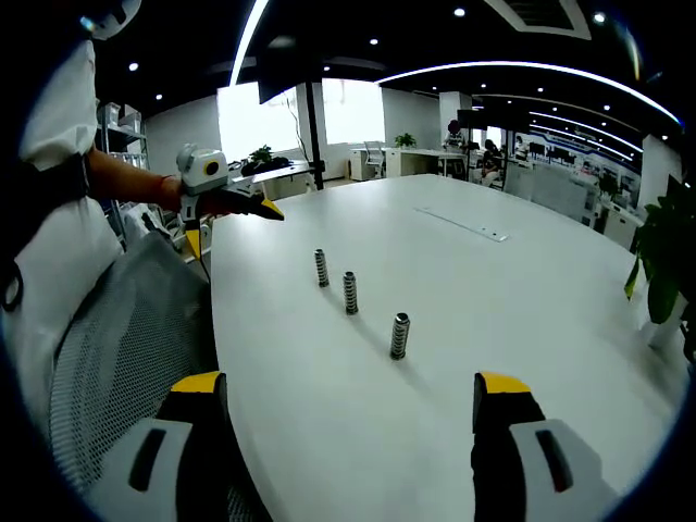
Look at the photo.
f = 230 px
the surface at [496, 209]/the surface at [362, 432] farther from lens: The surface at [496, 209].
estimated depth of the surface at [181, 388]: 7 centimeters.
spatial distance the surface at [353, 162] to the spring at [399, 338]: 519 centimeters.
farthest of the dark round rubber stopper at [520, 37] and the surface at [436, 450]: Can't see any dark round rubber stopper.
